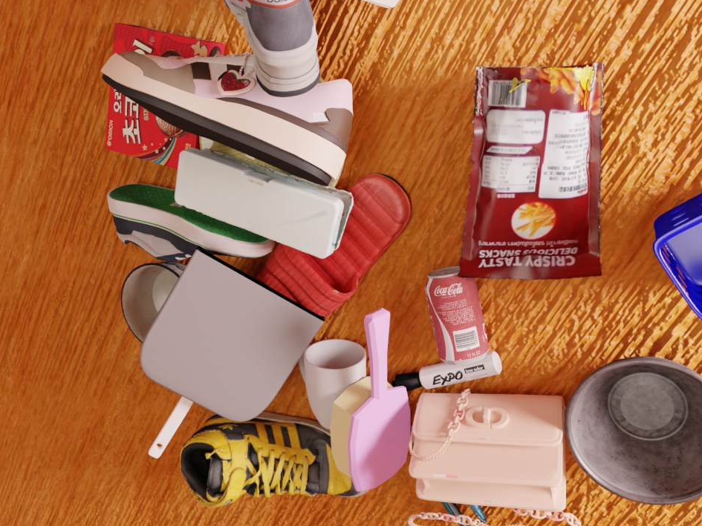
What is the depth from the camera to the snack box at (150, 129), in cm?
82.5
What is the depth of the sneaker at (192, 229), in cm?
83.1
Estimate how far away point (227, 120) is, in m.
0.660
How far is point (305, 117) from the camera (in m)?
0.756
